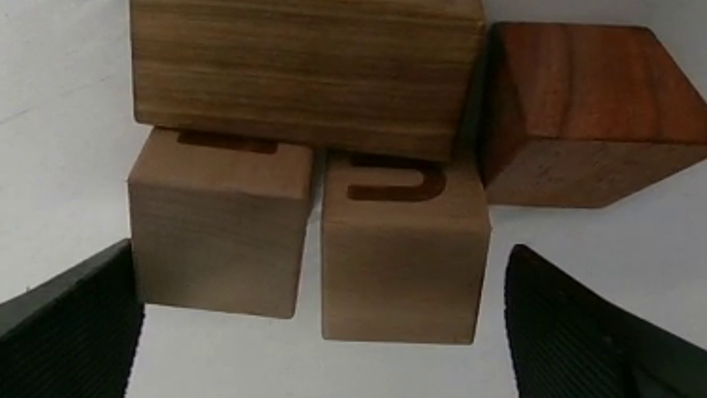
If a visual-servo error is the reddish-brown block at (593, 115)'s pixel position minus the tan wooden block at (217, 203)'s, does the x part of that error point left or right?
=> Right
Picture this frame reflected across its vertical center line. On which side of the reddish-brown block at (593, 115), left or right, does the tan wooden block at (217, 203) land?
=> Right
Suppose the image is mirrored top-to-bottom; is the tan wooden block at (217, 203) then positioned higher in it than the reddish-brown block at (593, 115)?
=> Yes
